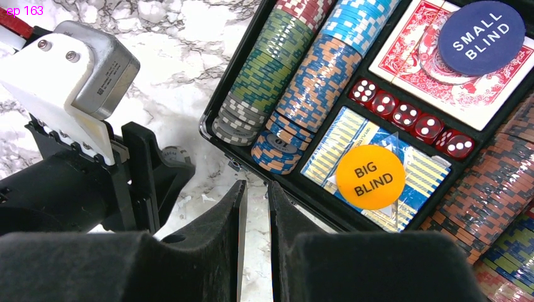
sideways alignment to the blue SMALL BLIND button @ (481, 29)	146mm right
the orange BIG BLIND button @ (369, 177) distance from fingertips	96mm
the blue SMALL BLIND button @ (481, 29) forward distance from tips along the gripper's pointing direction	95mm
